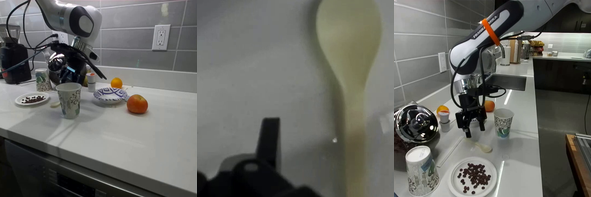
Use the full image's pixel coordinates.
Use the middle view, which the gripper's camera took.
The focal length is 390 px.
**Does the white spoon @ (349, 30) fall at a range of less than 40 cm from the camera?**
Yes.

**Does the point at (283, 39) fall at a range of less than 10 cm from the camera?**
No.

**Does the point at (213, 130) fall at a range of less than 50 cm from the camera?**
Yes.

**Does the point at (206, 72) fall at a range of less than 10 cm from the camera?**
No.

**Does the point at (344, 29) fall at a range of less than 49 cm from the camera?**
Yes.

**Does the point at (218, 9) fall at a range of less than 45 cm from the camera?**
Yes.

